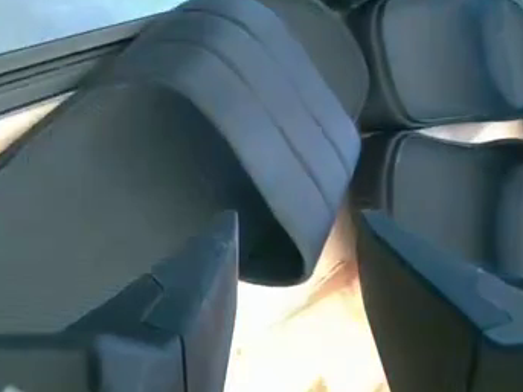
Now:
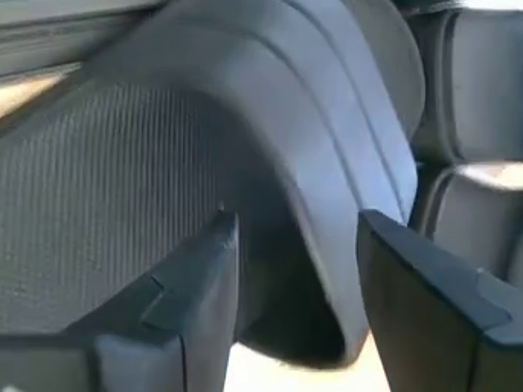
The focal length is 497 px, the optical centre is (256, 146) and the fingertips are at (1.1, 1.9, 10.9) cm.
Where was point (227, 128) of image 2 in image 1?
[196, 121]
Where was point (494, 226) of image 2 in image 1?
[465, 180]
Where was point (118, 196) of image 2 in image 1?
[121, 188]
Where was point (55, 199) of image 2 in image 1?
[71, 196]
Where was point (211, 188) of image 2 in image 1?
[190, 172]
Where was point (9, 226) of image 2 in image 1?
[35, 222]
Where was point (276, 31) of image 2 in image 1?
[216, 38]
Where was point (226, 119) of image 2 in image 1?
[194, 114]
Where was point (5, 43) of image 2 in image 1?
[16, 83]
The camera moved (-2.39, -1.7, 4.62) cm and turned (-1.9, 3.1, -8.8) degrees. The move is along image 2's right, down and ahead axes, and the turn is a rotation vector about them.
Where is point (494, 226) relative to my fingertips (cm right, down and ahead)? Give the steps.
In image 1: (465, 180)
Lens distortion: small
Corrected for the turn = (465, 180) rotated by (1.9, -3.1, 8.8) degrees = (427, 192)
Parallax in x = 427 − 494 = -67 px
Pixels from centre = 427 − 256 = 171 px
Depth = (focal length × move right − pixels from centre × move ahead) ÷ parallax = (497 × (-2.39) − 171 × 4.62) ÷ (-67) = (-1187.83 − 790.02) ÷ (-67) = -1977.85 ÷ (-67) = 29.5 cm
Right of the camera = (x − centre x) × depth ÷ focal length = (494 − 256) × 29.5 ÷ 497 = 14.1 cm
Down from the camera = (y − centre y) × depth ÷ focal length = (226 − 146) × 29.5 ÷ 497 = 4.7 cm
Offset = (right, down, depth) − fingertips = (14.1, 4.7, 29.5) − (1.1, 1.9, 10.9) = (13.0, 2.8, 18.6) cm
Between the fingers? no
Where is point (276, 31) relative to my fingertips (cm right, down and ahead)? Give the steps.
In image 1: (216, 38)
Lens distortion: small
Corrected for the turn = (216, 38) rotated by (1.9, -3.1, 8.8) degrees = (207, 13)
Parallax in x = 207 − 276 = -69 px
Pixels from centre = 207 − 256 = -49 px
Depth = (focal length × move right − pixels from centre × move ahead) ÷ parallax = (497 × (-2.39) − (-49) × 4.62) ÷ (-69) = (-1187.83 − (-226.38)) ÷ (-69) = -961.45 ÷ (-69) = 13.9 cm
Right of the camera = (x − centre x) × depth ÷ focal length = (276 − 256) × 13.9 ÷ 497 = 0.6 cm
Down from the camera = (y − centre y) × depth ÷ focal length = (31 − 146) × 13.9 ÷ 497 = -3.2 cm
Offset = (right, down, depth) − fingertips = (0.6, -3.2, 13.9) − (1.1, 1.9, 10.9) = (-0.5, -5.1, 3.0) cm
Between the fingers? no
